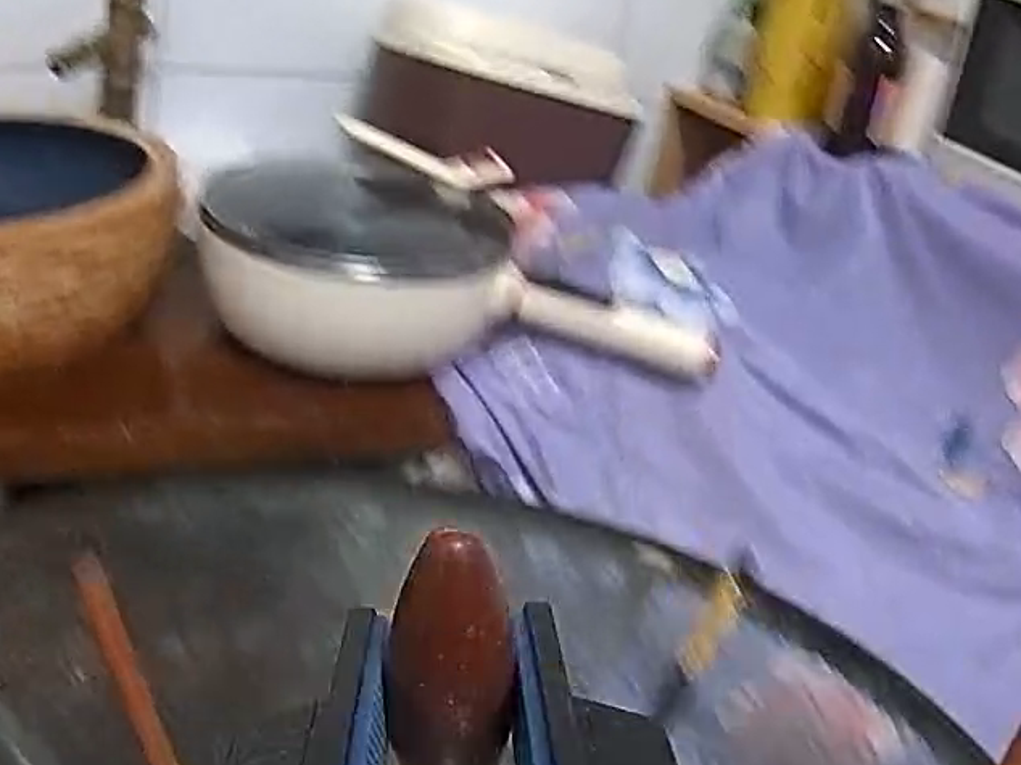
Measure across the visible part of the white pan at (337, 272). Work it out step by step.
Physical span ≈ 41.5 cm
Opposite edges: (200, 249), (688, 327)
Span in pixels = sqrt((688 - 200)^2 + (327 - 249)^2) = 494 px
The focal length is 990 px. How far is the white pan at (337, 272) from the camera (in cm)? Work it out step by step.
Depth = focal length * physical span / span in pixels = 990 * 41.5 / 494 = 83.2 cm
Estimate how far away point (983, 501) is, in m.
0.788
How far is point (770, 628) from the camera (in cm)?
63.5
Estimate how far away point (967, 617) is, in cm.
71.7
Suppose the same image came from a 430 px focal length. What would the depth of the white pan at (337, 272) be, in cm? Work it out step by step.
Depth = focal length * physical span / span in pixels = 430 * 41.5 / 494 = 36.1 cm
